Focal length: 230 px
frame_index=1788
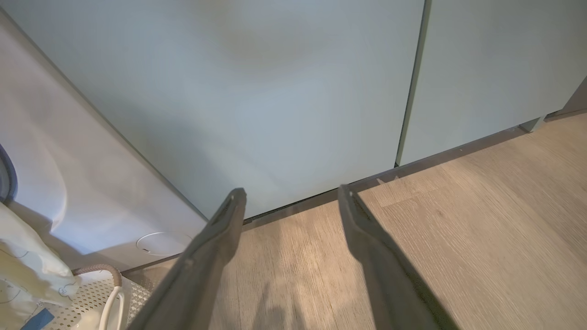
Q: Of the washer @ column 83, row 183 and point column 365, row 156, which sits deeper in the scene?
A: Point column 365, row 156.
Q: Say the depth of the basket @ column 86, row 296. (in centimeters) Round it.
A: Approximately 46 centimeters.
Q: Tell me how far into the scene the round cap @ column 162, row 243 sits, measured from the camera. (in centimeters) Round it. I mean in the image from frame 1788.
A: Approximately 48 centimeters.
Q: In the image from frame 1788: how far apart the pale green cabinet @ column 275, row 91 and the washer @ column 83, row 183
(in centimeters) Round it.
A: Approximately 31 centimeters.
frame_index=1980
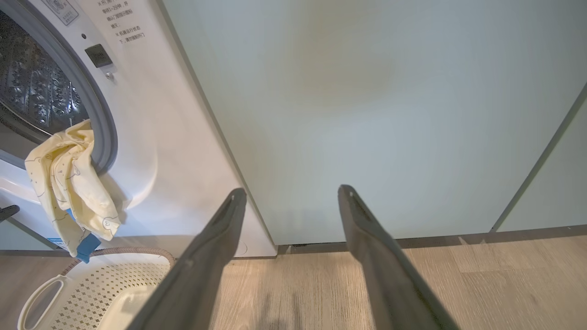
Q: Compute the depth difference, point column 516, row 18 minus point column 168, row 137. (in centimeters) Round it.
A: Approximately -11 centimeters.
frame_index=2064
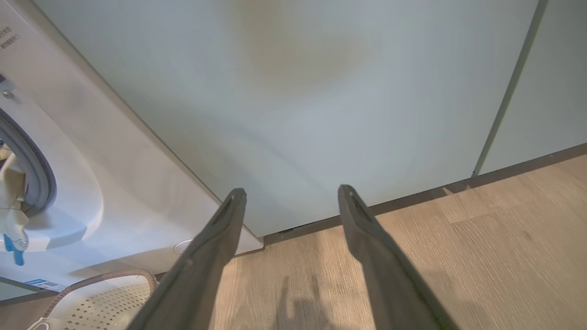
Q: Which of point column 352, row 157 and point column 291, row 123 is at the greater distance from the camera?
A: Point column 352, row 157.
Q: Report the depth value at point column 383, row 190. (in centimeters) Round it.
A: Approximately 39 centimeters.
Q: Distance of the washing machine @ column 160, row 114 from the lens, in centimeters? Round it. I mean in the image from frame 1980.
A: Approximately 27 centimeters.
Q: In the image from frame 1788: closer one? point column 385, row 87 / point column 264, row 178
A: Point column 385, row 87.
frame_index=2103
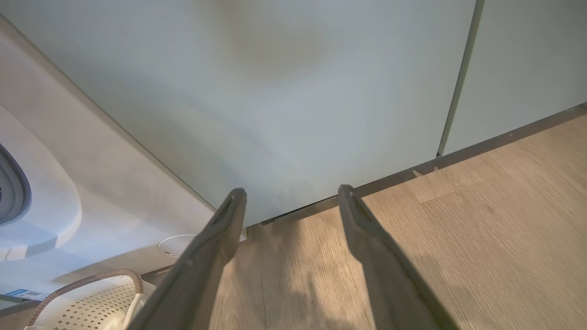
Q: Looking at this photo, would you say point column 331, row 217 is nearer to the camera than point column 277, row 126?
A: No.
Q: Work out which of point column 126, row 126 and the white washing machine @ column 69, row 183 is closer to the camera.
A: Point column 126, row 126.
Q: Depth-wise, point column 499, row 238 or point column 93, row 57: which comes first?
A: Point column 93, row 57.
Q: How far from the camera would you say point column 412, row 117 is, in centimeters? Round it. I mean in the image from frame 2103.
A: Approximately 34 centimeters.
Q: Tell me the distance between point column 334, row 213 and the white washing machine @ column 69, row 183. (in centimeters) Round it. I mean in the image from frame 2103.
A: Approximately 47 centimeters.
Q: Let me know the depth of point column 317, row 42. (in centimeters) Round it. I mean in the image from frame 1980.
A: Approximately 21 centimeters.
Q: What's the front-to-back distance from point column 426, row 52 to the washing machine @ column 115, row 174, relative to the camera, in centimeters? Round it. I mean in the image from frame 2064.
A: Approximately 6 centimeters.
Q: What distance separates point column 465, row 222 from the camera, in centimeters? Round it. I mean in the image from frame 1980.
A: Approximately 39 centimeters.
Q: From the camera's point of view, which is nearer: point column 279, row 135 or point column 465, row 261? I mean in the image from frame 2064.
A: Point column 279, row 135.
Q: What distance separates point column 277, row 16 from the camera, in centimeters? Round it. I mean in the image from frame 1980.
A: Approximately 20 centimeters.
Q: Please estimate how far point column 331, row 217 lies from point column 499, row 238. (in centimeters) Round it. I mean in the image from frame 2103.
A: Approximately 31 centimeters.
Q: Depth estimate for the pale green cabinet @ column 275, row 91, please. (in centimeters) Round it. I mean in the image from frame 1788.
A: Approximately 30 centimeters.
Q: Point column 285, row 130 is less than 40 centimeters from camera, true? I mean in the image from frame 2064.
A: Yes.
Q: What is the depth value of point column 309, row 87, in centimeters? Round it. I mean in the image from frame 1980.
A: Approximately 24 centimeters.
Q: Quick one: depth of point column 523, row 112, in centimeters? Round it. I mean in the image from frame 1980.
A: Approximately 25 centimeters.
